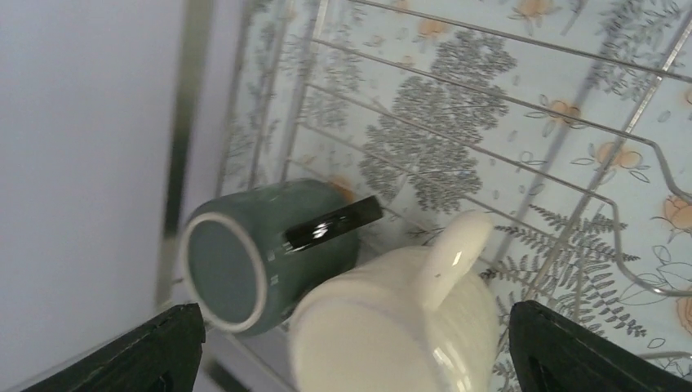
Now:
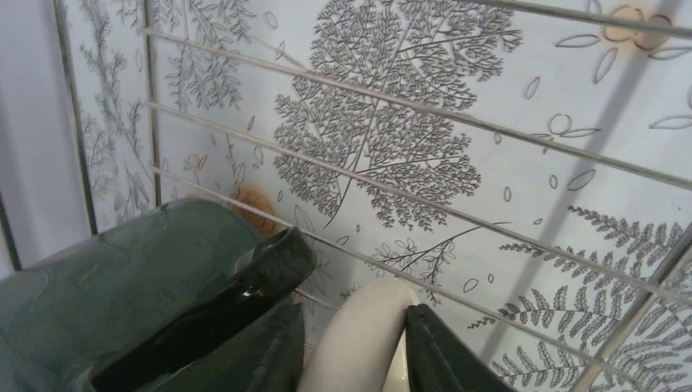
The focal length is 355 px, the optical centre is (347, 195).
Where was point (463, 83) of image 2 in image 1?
[476, 130]
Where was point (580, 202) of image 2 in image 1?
[535, 202]
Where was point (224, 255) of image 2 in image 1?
[332, 205]
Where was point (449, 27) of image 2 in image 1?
[471, 100]
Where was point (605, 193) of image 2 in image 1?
[549, 198]
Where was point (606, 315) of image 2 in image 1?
[550, 274]
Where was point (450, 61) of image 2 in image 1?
[470, 117]
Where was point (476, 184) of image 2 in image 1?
[479, 187]
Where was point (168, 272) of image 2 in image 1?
[307, 205]
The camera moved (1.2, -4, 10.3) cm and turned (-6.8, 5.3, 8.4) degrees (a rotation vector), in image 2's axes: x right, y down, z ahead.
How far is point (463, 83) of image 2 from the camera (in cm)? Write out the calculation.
In image 1: (476, 130)
Lens distortion: small
With the camera's turn undone = (476, 130) rotated by (6.8, -5.3, -8.4) degrees = (430, 72)
Disparity in x = 430 − 463 = -33 px
Pixels from centre = 430 − 347 = 83 px
Depth = (focal length × move right − pixels from centre × move ahead) ÷ disparity = (355 × 1.2 − 83 × 10.3) ÷ (-33) = (426 − 854.9) ÷ (-33) = -428.9 ÷ (-33) = 13.0 cm
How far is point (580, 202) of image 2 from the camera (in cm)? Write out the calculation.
In image 1: (535, 202)
Lens distortion: small
With the camera's turn undone = (535, 202) rotated by (6.8, -5.3, -8.4) degrees = (492, 136)
Disparity in x = 492 − 580 = -88 px
Pixels from centre = 492 − 347 = 145 px
Depth = (focal length × move right − pixels from centre × move ahead) ÷ disparity = (355 × 1.2 − 145 × 10.3) ÷ (-88) = (426 − 1493.5) ÷ (-88) = -1067.5 ÷ (-88) = 12.1 cm
